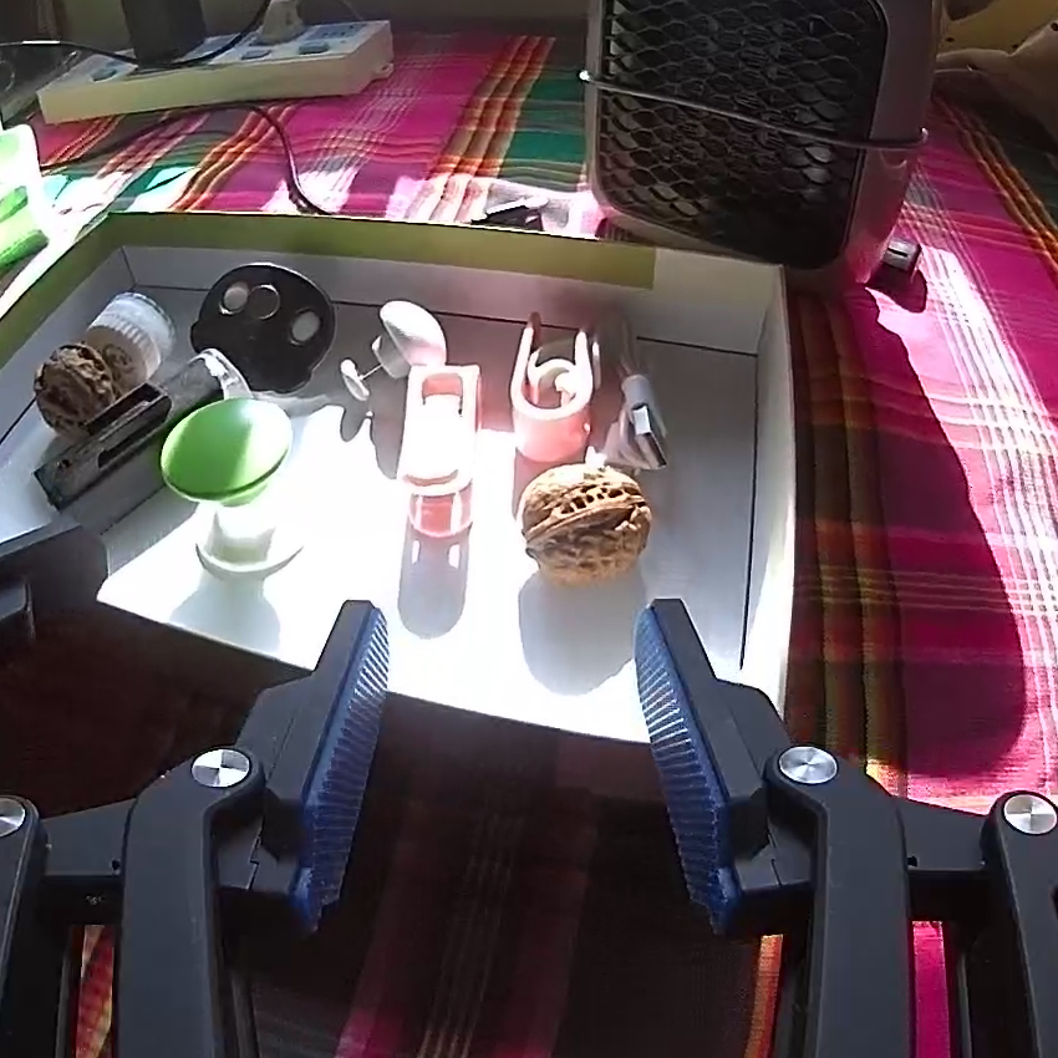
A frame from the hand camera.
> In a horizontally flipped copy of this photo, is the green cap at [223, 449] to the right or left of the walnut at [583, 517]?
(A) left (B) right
(B) right
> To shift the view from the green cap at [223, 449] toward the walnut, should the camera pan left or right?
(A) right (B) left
(A) right
